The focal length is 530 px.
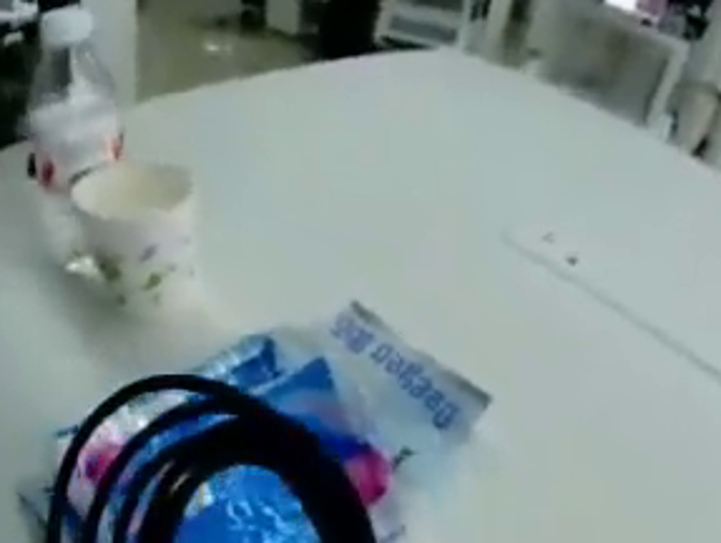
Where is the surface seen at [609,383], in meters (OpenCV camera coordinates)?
(0.168, 0.072, 0.324)

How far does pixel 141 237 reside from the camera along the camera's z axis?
264mm

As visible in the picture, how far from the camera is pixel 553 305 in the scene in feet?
1.26

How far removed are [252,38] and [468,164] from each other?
3.67m

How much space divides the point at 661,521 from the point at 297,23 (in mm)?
4063

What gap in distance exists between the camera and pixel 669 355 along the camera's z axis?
357mm

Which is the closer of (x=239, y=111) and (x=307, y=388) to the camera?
(x=307, y=388)

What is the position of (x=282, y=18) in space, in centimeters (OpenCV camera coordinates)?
(-58.1, -195.6, 373.5)

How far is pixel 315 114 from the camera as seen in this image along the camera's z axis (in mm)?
618

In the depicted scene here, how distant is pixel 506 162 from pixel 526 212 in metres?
0.12

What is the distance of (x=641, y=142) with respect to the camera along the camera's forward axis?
797 mm

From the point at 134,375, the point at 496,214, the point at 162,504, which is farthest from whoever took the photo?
the point at 496,214

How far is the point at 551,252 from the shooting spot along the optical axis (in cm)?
44.2

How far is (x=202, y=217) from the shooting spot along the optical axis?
1.341 ft

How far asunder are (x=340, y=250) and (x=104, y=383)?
198mm

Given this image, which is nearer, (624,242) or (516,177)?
(624,242)

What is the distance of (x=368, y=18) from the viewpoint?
3054 mm
